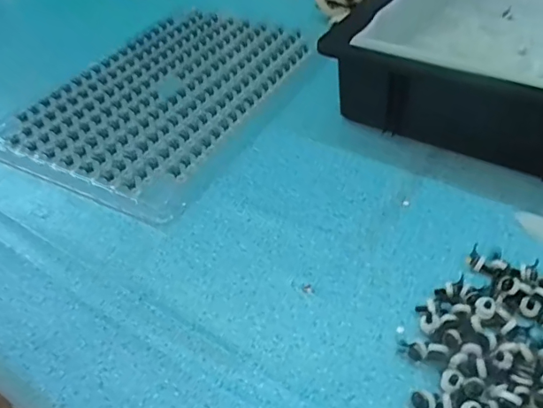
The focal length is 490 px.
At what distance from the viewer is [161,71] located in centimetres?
63.2

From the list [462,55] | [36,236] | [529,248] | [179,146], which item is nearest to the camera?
[529,248]

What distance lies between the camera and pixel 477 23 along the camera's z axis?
62.7 cm

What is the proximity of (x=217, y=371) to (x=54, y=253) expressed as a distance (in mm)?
187

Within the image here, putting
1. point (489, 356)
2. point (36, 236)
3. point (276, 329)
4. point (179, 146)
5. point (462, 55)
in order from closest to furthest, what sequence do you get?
point (489, 356), point (276, 329), point (36, 236), point (179, 146), point (462, 55)

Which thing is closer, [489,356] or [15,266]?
[489,356]

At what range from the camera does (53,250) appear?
42.7 cm

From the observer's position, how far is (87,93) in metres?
0.598

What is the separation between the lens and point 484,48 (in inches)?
22.77

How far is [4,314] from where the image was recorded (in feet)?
1.258

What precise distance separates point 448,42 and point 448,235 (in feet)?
0.957

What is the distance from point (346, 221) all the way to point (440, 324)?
0.396 feet

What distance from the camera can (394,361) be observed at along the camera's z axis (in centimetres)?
33.2

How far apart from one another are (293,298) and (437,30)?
16.43 inches

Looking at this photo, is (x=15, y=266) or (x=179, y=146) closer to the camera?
(x=15, y=266)

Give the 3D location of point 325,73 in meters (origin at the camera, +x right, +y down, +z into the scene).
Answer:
(0.065, -0.159, 0.600)

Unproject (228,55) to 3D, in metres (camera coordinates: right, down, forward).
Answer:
(-0.056, -0.195, 0.646)

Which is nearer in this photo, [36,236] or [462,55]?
[36,236]

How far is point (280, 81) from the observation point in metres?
0.592

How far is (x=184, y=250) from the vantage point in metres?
0.415

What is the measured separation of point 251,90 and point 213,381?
1.158 ft

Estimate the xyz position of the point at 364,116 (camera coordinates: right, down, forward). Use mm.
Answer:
(95, -89, 502)

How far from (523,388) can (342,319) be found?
11.9 centimetres
